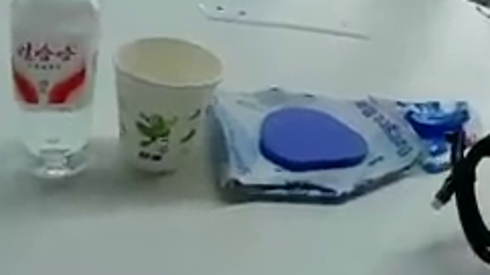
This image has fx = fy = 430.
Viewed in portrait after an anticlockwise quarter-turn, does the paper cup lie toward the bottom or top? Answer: bottom
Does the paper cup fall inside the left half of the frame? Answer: yes
